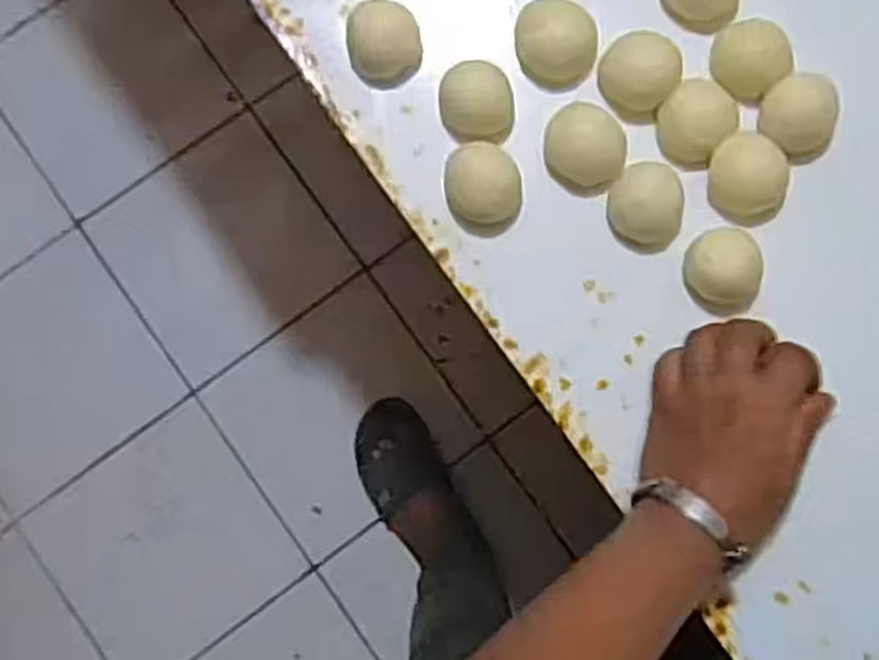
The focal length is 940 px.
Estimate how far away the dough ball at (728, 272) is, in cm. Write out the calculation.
Opposite edges: (723, 227), (723, 317)
Actual size ~ 5.4 cm
Size in the image = 317 - 227 = 90 px
Depth = focal length * actual size / size in the image = 940 * 5.4 / 90 = 56.4 cm
